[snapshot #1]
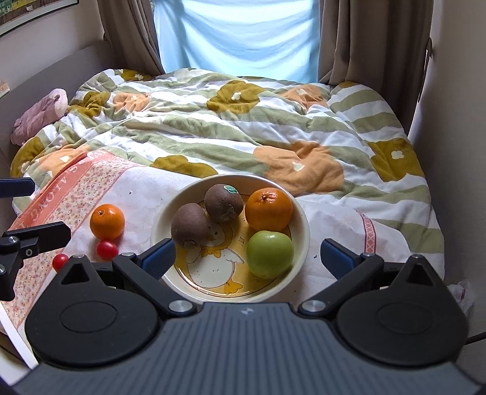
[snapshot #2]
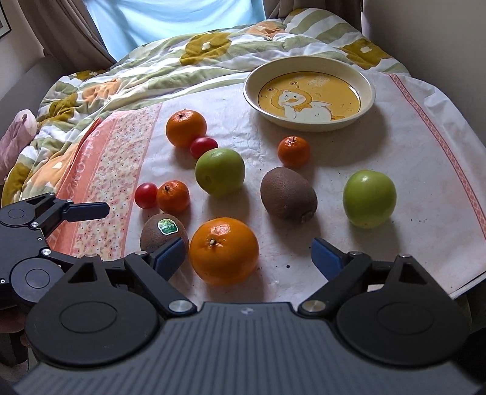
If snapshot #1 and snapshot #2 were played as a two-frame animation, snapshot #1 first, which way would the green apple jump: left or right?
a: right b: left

a

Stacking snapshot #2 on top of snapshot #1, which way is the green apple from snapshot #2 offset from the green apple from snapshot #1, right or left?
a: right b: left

a

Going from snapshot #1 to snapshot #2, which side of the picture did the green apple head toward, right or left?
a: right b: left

a

